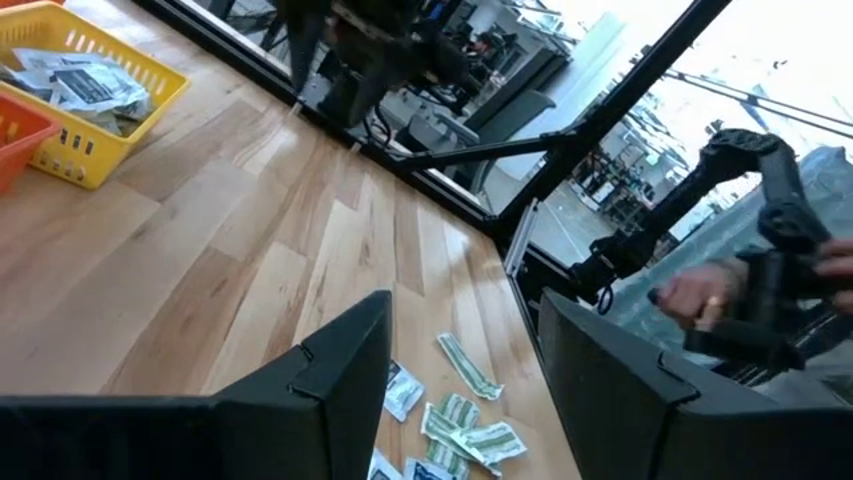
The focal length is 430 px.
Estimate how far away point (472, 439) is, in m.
0.365
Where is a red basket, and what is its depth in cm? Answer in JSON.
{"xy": [28, 127], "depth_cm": 25.1}
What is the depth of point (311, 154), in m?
0.600
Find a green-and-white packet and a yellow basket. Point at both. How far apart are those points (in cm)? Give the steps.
Green-and-white packet: at (487, 388), depth ~ 43.9 cm
Yellow basket: at (81, 155), depth ~ 28.7 cm
Gap in the image plane ~ 35.8 cm
Depth gap = 43.9 - 28.7 = 15.2 cm
Distance = sqrt(gap in the image plane**2 + depth gap**2) = sqrt(35.8**2 + 15.2**2) = 38.9 cm
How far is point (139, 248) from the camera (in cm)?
29.9
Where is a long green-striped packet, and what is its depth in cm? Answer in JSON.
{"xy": [457, 408], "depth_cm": 38.4}
